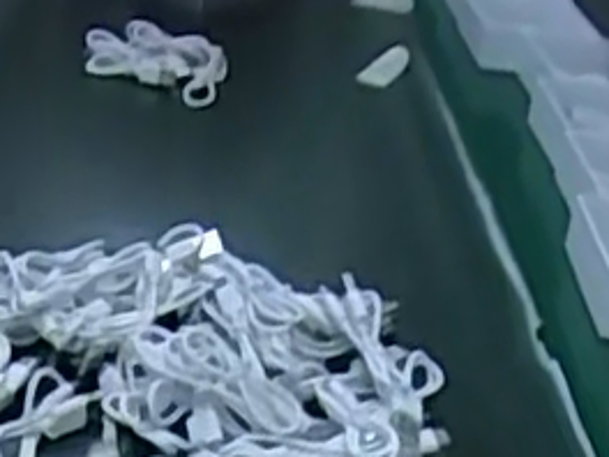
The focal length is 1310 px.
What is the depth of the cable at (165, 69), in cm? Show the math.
Endpoints: (85, 35), (224, 81)
Physical span ~ 11.1 cm
Span in the image = sqrt((224 - 85)**2 + (81 - 35)**2) = 146 px
Distance from the camera = focal length * physical span / span in the image = 1310 * 11.1 / 146 = 99.6 cm
